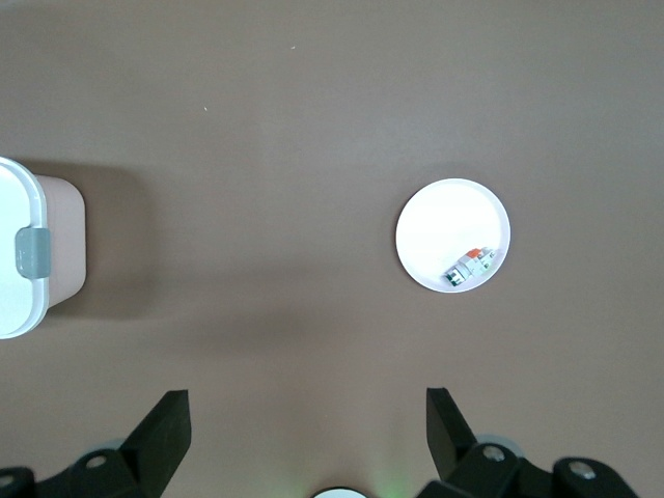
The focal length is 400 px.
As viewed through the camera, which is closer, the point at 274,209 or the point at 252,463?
the point at 274,209

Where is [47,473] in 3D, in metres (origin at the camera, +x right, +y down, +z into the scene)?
(-0.516, 0.401, 0.717)

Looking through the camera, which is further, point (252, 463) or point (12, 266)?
point (252, 463)

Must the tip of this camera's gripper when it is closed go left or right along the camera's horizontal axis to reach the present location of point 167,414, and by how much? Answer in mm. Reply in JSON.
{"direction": "left", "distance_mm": 43}

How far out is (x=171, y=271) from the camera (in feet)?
2.202

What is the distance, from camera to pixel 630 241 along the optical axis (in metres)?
0.665

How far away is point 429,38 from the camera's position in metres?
0.624

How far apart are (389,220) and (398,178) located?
69 millimetres

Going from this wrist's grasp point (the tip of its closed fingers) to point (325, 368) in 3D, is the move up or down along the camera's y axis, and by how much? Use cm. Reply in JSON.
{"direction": "down", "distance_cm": 14.4}

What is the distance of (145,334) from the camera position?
26.96 inches

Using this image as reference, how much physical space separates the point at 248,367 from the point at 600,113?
2.349 ft

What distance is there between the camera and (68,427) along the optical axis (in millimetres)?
706

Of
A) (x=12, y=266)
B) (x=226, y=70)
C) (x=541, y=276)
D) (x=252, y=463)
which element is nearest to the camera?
(x=12, y=266)

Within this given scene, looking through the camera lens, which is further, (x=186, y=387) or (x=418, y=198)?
(x=186, y=387)

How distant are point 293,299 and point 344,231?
0.469 feet

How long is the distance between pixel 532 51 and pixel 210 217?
579 millimetres

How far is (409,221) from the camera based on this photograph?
0.653 metres

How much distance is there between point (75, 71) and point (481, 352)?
81.0cm

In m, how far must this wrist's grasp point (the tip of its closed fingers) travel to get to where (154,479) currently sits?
0.062

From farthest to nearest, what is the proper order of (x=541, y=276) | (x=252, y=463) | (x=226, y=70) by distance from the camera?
1. (x=252, y=463)
2. (x=541, y=276)
3. (x=226, y=70)

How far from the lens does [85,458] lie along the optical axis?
4.11 inches

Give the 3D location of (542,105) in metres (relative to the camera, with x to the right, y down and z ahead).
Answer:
(0.332, -0.232, 0.637)

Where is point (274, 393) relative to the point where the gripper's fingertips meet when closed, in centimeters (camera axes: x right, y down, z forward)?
(-9.4, 19.0, 53.5)

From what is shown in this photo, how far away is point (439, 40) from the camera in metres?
0.625

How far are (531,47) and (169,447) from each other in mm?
725

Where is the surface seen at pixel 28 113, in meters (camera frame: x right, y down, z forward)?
(-0.490, -0.220, 0.638)

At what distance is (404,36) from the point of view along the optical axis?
24.56 inches
